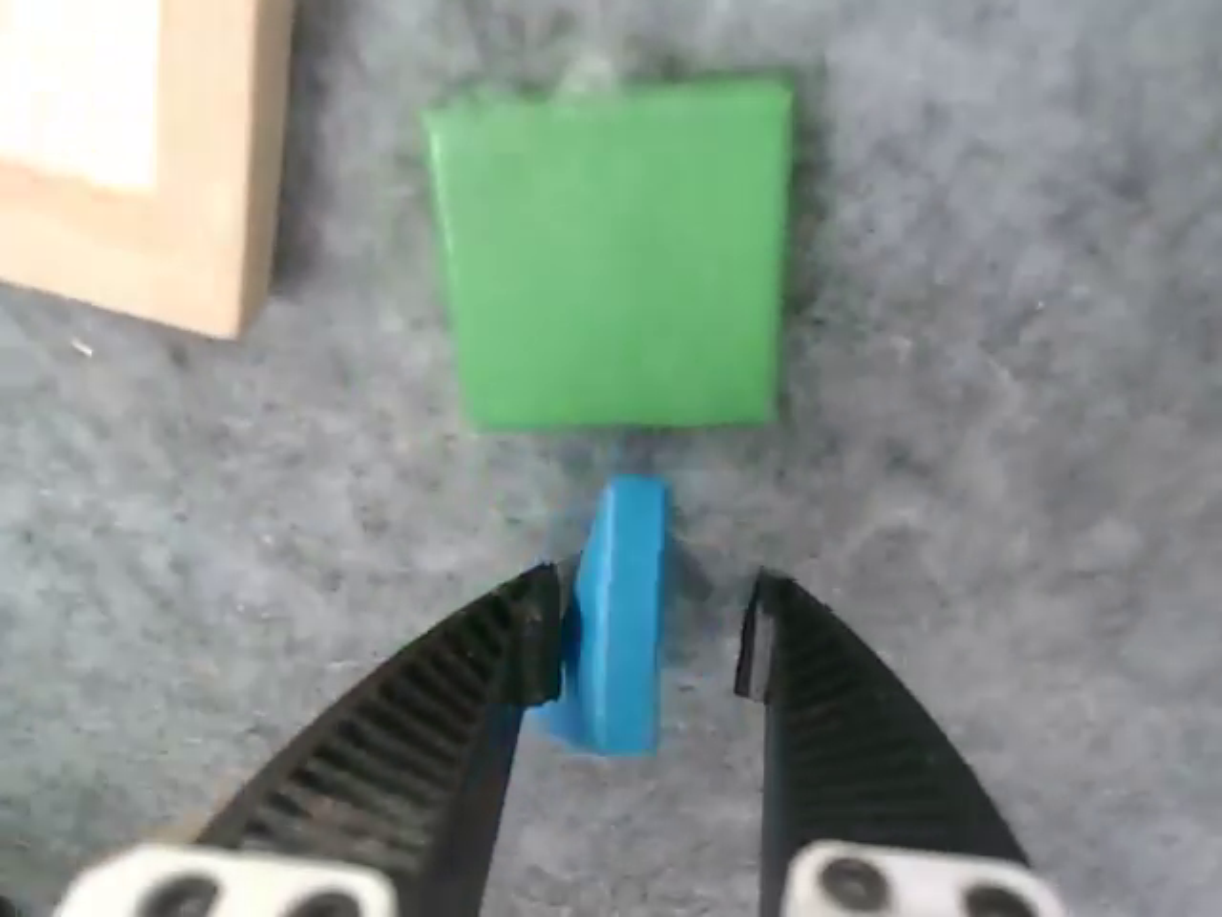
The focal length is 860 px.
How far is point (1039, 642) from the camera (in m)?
0.140
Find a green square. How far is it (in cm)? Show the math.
Location: (608, 251)
Edge pixels: (607, 94), (619, 424)
Span in the image = √((619 − 607)² + (424 − 94)²) = 330 px
Physical span ≈ 4.1 cm
Depth = focal length × physical span / span in the image = 860 × 4.1 / 330 = 10.7 cm
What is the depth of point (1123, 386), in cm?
11.7
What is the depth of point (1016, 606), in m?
0.137
